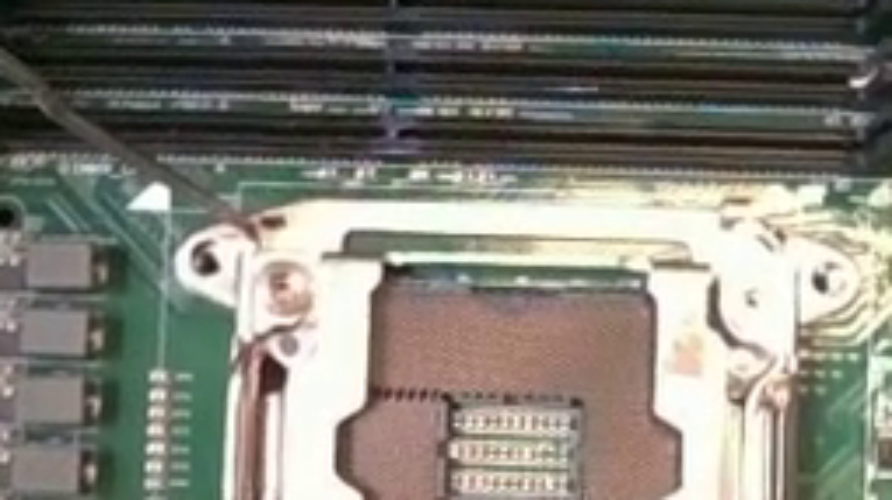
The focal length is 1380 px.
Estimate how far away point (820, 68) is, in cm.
20.5
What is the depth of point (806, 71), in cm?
20.5
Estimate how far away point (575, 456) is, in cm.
20.7
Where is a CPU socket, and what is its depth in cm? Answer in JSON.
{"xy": [508, 414], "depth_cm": 20.8}
